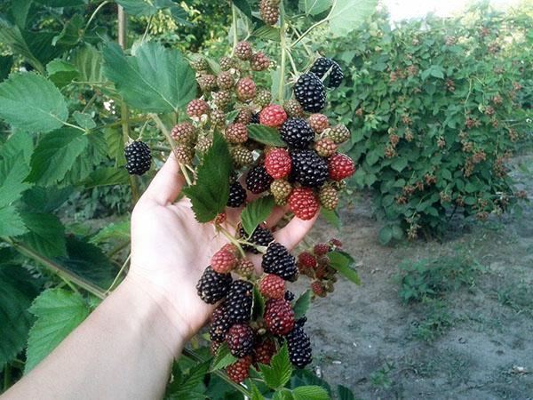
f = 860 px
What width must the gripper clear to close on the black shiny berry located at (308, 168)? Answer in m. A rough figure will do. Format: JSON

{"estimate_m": 0.02}

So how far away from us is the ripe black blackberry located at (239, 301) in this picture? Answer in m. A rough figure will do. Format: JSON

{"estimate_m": 0.51}

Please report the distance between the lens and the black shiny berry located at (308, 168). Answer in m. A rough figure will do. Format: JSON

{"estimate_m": 0.52}

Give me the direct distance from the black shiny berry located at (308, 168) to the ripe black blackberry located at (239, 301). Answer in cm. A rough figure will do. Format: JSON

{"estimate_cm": 9}

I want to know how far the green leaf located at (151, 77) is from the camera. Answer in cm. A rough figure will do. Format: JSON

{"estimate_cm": 58}

